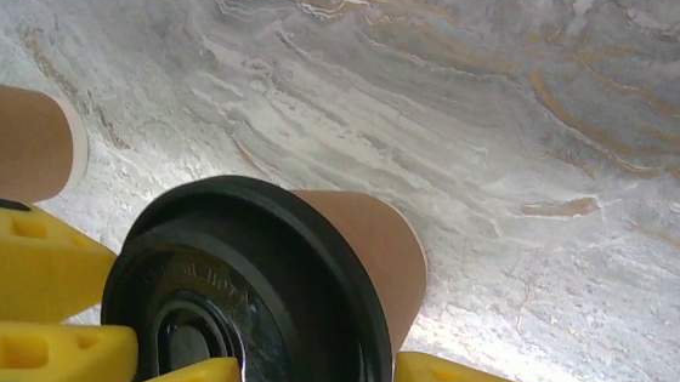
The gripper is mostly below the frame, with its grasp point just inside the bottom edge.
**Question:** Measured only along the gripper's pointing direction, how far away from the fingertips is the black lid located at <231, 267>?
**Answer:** ~2.0 cm

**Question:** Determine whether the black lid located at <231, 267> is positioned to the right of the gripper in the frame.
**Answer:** no

